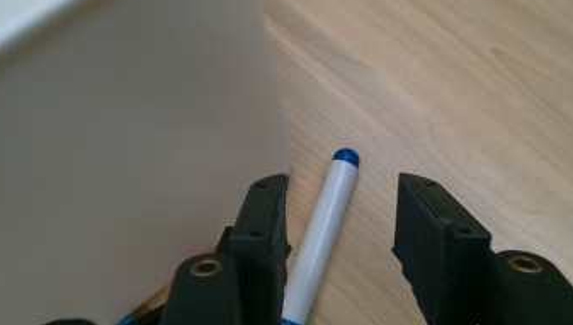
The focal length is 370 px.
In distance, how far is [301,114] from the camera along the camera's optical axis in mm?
217

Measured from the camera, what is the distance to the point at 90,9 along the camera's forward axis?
0.239 ft

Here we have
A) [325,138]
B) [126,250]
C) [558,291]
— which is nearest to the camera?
[558,291]

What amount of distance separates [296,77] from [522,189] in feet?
0.459

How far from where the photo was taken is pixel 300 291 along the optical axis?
164 millimetres

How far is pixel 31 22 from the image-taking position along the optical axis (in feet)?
0.224

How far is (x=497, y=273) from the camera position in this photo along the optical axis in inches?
2.52

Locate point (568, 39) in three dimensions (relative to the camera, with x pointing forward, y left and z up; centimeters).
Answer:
(21.1, -16.9, 7.3)

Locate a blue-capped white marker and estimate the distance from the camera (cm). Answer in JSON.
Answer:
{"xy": [317, 228], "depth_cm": 17.5}

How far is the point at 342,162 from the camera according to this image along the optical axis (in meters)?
0.185

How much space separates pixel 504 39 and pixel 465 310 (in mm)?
203

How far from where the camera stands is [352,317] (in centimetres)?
16.9

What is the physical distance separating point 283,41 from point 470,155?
0.438 feet

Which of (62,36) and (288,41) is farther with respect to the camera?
(288,41)

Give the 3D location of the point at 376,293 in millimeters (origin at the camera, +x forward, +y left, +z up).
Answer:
(171, -43, -62)

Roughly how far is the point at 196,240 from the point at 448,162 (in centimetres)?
13.4

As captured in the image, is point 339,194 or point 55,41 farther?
point 339,194

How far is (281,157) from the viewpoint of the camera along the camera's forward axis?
6.95 inches
